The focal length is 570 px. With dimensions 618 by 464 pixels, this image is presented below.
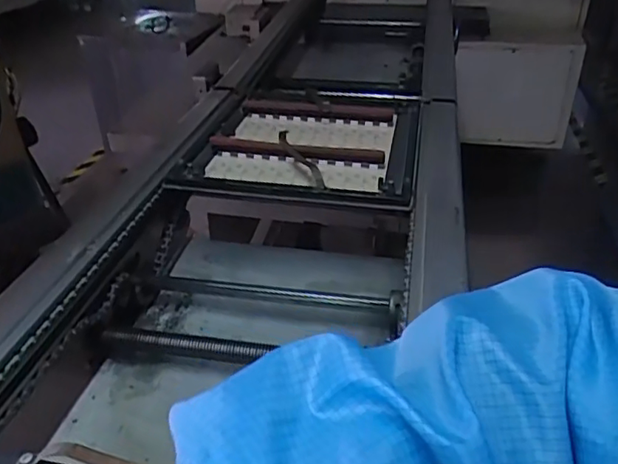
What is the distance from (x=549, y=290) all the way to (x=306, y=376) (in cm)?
15.8

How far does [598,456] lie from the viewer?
26.6cm

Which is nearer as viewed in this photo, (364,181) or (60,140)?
(364,181)

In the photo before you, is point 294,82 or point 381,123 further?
point 294,82

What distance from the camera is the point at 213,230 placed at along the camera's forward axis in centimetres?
115.7

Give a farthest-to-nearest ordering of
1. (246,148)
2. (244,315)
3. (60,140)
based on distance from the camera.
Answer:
1. (60,140)
2. (246,148)
3. (244,315)

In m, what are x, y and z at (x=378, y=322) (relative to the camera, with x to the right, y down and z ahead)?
(0.072, 0.094, 0.594)

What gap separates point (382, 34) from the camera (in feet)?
4.29

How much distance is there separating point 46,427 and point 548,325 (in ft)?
1.38

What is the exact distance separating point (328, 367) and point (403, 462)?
0.180 feet

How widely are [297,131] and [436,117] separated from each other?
0.20 meters

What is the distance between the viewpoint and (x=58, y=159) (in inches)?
83.90

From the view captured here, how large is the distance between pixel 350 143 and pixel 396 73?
61.9 cm

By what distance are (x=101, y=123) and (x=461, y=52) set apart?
118.6cm

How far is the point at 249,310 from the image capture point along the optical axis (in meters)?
0.61

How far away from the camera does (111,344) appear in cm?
54.7

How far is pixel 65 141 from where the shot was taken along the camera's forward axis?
2064 mm

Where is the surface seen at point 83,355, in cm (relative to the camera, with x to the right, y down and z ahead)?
(-20.9, 11.5, 53.1)

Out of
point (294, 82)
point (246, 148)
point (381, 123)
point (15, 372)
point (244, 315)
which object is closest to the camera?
point (15, 372)

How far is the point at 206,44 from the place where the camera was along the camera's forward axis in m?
1.44

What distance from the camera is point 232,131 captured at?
0.75m

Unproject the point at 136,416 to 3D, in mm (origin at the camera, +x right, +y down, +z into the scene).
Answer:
(-150, 160, 499)

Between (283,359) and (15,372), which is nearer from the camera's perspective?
(283,359)
